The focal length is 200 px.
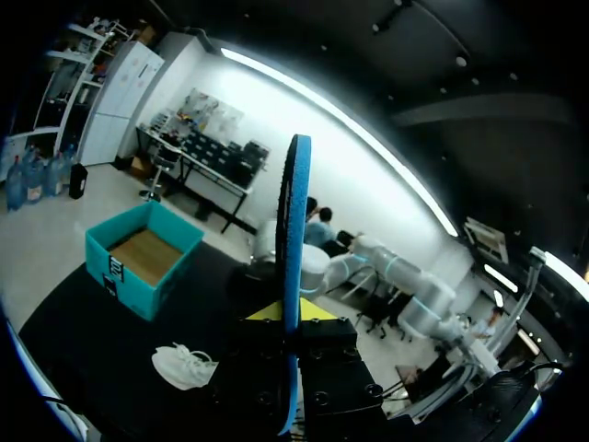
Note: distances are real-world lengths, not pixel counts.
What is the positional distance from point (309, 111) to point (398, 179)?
6.788ft

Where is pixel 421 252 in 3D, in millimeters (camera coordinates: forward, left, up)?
(3860, -3000, -631)

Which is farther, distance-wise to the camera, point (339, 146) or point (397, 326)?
point (397, 326)

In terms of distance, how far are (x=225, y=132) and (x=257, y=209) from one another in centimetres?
137.9

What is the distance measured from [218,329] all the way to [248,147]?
252.6 cm

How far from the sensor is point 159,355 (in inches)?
11.76

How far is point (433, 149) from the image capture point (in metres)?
2.773

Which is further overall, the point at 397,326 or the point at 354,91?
the point at 397,326

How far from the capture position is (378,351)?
2292mm

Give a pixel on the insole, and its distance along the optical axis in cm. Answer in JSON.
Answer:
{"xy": [294, 267], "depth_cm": 8.7}

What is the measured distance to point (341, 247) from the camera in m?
2.181

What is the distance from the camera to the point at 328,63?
224.5cm

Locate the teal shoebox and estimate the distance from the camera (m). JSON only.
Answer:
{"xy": [147, 258], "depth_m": 0.580}

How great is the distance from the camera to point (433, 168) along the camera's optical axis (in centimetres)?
293.0

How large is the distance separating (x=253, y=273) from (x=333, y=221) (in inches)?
125.31

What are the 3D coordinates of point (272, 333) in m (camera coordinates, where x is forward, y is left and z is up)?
(0.074, 0.009, -0.046)

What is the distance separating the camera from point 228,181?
2604 millimetres

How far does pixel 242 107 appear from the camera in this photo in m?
2.693

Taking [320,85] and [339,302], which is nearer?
[320,85]
